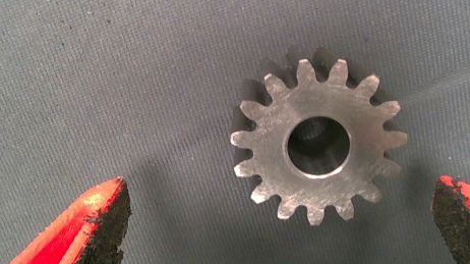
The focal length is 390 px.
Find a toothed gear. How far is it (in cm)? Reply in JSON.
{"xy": [313, 98], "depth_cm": 9.9}
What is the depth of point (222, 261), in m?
0.128
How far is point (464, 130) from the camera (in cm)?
11.8
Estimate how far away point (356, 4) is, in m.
0.110
